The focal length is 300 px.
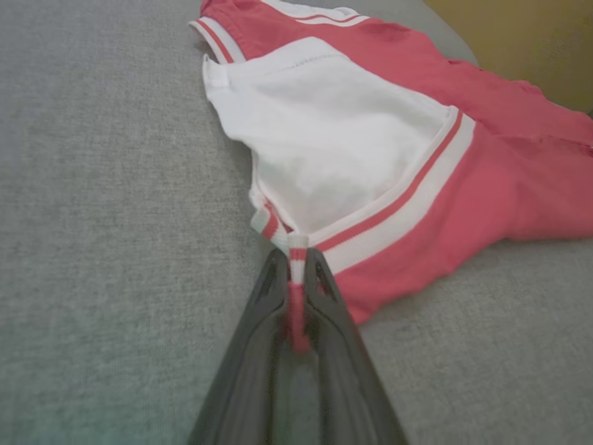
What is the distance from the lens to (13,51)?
131mm

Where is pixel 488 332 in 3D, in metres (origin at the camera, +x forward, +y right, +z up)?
(0.123, 0.081, -0.046)

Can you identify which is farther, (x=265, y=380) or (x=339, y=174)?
(x=339, y=174)

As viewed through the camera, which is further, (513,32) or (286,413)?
(513,32)

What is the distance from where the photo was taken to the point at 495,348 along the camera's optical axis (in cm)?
12.0

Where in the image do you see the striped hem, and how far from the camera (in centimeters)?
[296,260], 9.5 centimeters

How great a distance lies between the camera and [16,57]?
0.13 m

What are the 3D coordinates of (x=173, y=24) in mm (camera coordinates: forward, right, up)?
(194, -78, 127)

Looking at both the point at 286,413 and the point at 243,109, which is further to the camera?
the point at 243,109

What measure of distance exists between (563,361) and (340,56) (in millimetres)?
181

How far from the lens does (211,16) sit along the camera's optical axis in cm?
18.7

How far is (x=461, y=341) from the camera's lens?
0.380ft

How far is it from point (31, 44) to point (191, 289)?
5.77 inches

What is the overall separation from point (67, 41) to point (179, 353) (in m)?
0.16

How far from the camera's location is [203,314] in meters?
0.09

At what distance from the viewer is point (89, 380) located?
7.2 centimetres

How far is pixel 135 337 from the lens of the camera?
0.08m

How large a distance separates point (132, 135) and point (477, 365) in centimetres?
16.3
